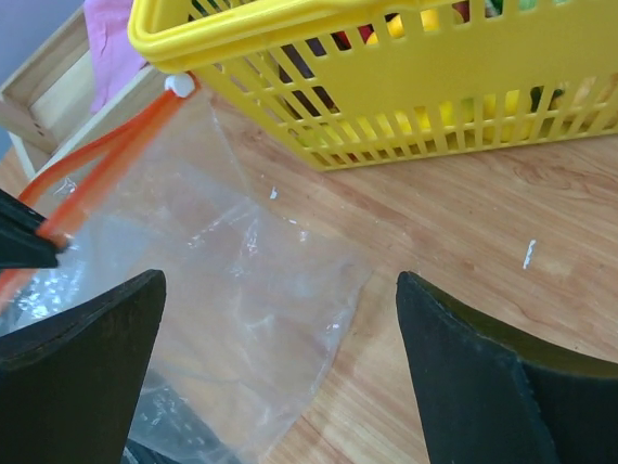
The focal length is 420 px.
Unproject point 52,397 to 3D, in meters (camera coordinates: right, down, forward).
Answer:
(-0.050, 0.033, 0.081)

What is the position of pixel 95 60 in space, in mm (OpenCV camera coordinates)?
(-324, -262, 623)

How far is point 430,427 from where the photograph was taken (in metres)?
0.115

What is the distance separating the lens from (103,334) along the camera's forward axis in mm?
102

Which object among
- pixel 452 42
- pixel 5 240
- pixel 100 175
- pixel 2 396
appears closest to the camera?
pixel 2 396

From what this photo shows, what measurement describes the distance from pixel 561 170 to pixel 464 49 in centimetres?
18.5

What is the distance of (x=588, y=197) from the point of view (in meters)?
0.352

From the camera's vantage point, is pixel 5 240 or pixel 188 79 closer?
pixel 5 240

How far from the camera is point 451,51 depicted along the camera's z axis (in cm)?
24.6

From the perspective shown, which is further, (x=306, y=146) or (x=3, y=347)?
(x=306, y=146)

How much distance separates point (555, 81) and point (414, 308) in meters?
0.230

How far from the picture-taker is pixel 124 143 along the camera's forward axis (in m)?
0.213

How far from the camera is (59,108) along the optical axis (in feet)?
2.106

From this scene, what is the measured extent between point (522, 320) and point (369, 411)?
0.146 metres

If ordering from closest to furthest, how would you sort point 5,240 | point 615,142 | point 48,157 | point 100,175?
point 5,240 < point 100,175 < point 615,142 < point 48,157

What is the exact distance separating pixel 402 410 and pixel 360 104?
0.810 feet

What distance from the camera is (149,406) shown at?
0.429 meters

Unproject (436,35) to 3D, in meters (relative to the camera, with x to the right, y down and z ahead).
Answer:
(0.070, -0.109, 0.232)

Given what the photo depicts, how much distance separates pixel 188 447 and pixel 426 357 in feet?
1.195

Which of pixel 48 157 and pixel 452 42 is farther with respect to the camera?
pixel 48 157

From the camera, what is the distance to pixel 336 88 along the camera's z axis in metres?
0.286

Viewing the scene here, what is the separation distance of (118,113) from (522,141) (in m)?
0.468

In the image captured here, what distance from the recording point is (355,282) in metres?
0.399
